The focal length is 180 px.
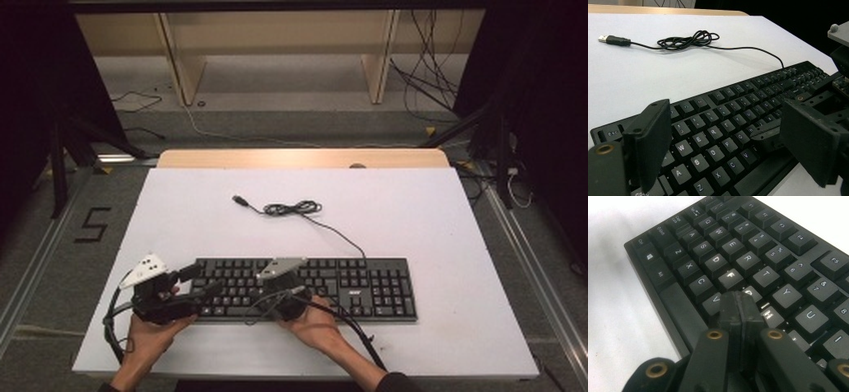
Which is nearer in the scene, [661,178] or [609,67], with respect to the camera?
[661,178]

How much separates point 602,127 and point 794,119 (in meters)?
0.155

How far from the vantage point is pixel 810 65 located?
0.397m

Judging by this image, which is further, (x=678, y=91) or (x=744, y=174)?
(x=678, y=91)

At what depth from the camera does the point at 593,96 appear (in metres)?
0.196

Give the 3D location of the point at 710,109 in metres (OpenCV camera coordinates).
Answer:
(-0.010, 0.013, 0.210)

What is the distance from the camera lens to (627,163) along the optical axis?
65mm

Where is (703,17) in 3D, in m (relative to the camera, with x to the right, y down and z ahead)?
(-0.040, -0.214, 0.474)

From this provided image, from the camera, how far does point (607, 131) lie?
14.9 centimetres

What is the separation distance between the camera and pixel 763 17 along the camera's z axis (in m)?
0.648

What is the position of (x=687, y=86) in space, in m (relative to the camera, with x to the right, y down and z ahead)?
(-0.045, -0.016, 0.255)

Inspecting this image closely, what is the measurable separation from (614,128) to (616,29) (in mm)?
234

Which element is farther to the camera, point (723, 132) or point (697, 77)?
point (697, 77)

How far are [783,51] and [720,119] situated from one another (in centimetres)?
33.9

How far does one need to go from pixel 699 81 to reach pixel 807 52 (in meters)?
0.382

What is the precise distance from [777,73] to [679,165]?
0.790ft

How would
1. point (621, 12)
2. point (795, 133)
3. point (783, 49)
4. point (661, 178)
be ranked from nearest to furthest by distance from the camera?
1. point (795, 133)
2. point (661, 178)
3. point (621, 12)
4. point (783, 49)

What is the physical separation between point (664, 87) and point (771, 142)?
0.152 metres

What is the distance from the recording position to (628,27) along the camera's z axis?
1.073 feet

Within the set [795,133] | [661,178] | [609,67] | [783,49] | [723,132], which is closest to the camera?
[795,133]

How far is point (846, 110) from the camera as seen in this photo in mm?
163

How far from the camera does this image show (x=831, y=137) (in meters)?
0.068

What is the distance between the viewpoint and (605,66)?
23.6 centimetres
